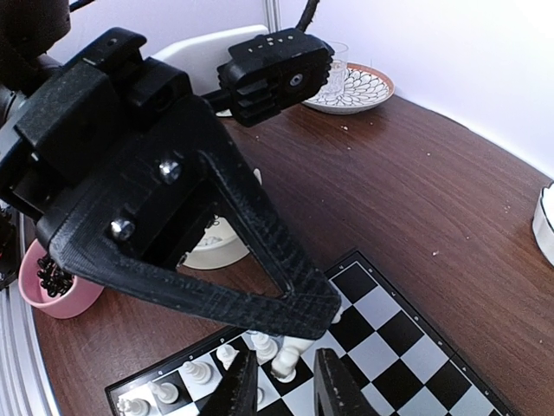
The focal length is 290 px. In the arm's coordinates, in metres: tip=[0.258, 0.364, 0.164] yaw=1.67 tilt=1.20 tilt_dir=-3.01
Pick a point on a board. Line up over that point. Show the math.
Board: pixel (410, 373)
Going straight down, the gripper lands at: (286, 363)
Gap right in the picture: about 0.088 m
Gap up in the picture: about 0.015 m (measured in the arm's xy plane; from this camera angle, the point appears below the landing spot)
Picture right, in the arm's axes = (cos(yaw), sin(yaw)) = (cos(1.67), sin(1.67)) = (-0.099, 0.995)
Picture up, in the arm's axes = (-sin(yaw), cos(yaw)) = (-0.995, -0.099)
Move = gap right * picture right + gap up * picture up = 0.088 * (-0.099, 0.995) + 0.015 * (-0.995, -0.099) = (-0.024, 0.086) m
Goal = tip + move = (0.258, 0.364) + (-0.024, 0.086) = (0.234, 0.450) m
Length of the move = sqrt((-0.024)^2 + 0.086^2) = 0.089 m
Already lined up (within 0.02 m)? 0.089 >= 0.02, so no
